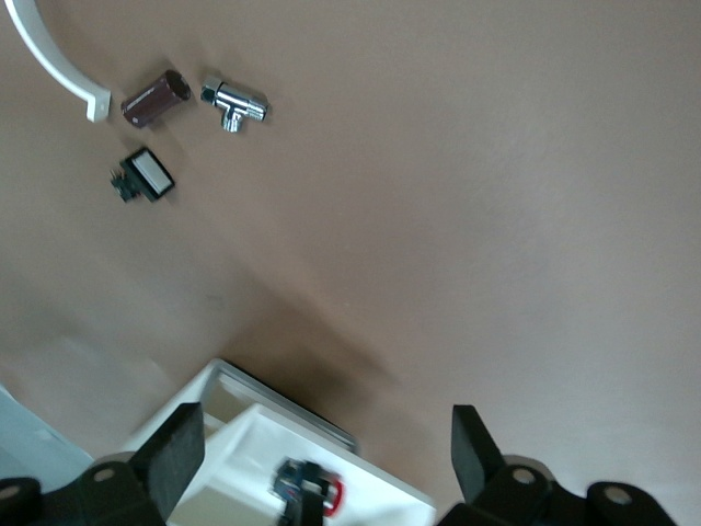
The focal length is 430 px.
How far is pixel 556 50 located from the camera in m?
0.34

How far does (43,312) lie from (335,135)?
0.52 m

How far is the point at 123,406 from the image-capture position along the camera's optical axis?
725 millimetres

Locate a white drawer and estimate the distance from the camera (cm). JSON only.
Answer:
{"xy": [246, 438], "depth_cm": 45.2}

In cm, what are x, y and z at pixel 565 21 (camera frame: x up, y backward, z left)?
(19.3, -33.0, -16.6)

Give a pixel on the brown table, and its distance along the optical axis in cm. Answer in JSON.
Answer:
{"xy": [460, 219], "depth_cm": 44.3}

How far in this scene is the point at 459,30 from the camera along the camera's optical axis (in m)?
0.34

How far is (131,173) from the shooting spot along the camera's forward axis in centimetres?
42.5

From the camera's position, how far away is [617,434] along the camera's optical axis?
2.000 feet

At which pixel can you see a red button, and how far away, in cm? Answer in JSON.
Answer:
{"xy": [338, 495], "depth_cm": 47.3}

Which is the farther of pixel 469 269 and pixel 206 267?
pixel 206 267

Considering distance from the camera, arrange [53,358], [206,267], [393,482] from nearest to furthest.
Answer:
[393,482] → [206,267] → [53,358]

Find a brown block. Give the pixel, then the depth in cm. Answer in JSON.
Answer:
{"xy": [156, 99], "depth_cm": 38.4}

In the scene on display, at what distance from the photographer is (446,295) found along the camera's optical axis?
0.50 metres

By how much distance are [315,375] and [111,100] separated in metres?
0.42

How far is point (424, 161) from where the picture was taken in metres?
0.41

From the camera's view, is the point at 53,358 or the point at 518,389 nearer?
the point at 518,389

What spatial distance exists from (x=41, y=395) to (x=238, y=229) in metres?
0.55

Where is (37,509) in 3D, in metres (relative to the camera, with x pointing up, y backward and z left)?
(-0.057, -0.101, 0.075)

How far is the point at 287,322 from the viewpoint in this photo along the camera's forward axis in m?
0.56

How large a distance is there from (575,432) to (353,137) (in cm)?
53.4
